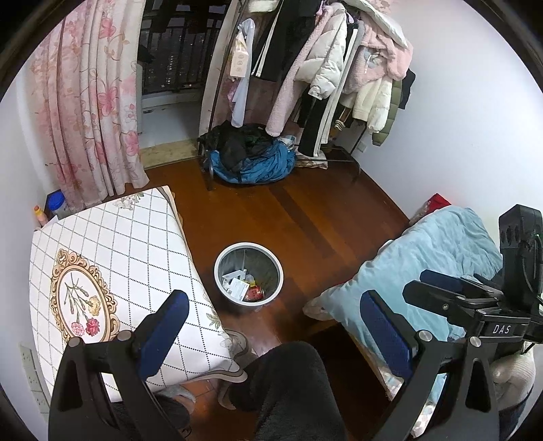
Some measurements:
pixel (130, 315) distance from viewpoint - 375 millimeters.
point-to-point distance pixel (130, 315)–pixel (262, 257) - 539 millimeters.
measured depth of pixel (262, 257) - 817 millimeters.
closest to lens, pixel (414, 314) or pixel (266, 148) - Pixel (414, 314).
distance between pixel (414, 314) and pixel (132, 233) - 848 millimeters.
d_depth(pixel (132, 233), pixel (225, 357)) - 103 millimeters.
viewer distance to pixel (249, 329) - 845 millimeters.
